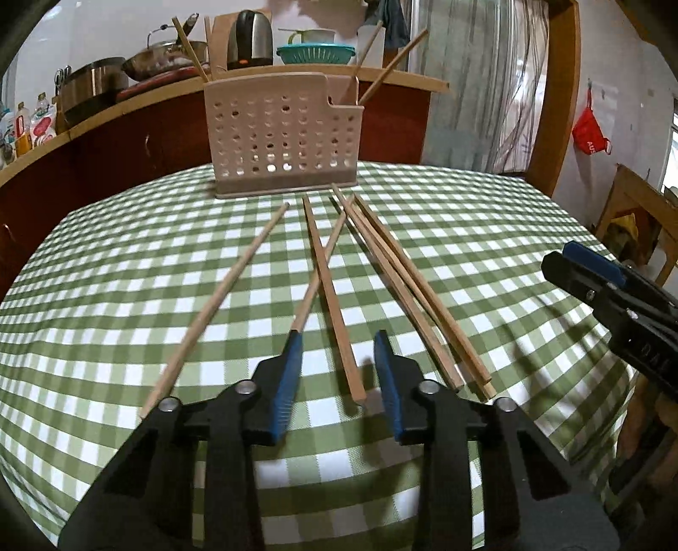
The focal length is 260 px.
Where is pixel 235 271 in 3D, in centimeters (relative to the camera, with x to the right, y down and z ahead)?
(-7.6, -0.2, 18.4)

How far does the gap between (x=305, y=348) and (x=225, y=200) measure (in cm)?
22.7

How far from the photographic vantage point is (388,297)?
0.581 feet

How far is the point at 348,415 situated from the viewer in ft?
0.377

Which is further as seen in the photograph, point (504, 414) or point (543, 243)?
point (543, 243)

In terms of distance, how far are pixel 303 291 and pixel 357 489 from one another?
0.421ft

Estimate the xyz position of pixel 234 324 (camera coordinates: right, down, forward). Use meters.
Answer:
(-0.065, 0.031, 0.152)

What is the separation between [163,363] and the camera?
0.407 ft

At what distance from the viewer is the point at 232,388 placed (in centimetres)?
7.7

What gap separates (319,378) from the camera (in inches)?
5.09

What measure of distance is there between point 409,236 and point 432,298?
0.091 metres

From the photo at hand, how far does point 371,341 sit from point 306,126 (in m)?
0.235

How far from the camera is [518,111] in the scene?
50.35 inches

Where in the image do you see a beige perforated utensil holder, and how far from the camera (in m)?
(283, 140), 0.259 m

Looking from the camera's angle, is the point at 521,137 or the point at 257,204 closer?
the point at 257,204

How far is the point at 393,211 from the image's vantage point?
0.277 m

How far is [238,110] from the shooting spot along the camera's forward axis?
0.224m

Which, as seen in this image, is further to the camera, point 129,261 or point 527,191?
point 527,191
